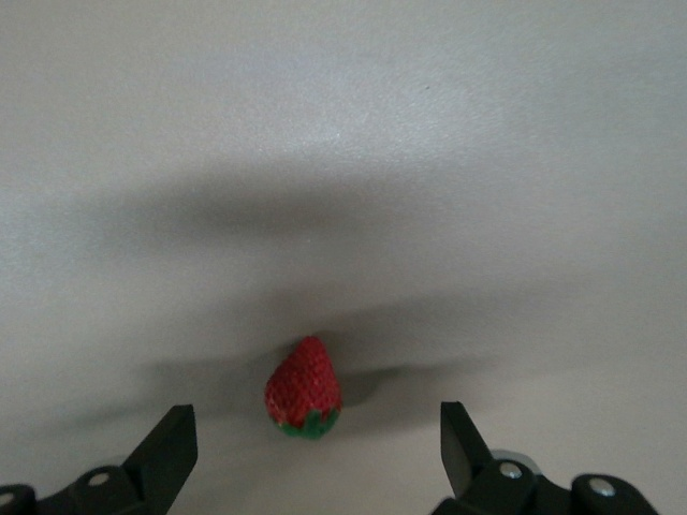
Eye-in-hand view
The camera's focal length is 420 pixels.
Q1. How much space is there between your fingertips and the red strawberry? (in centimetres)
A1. 1.1 cm

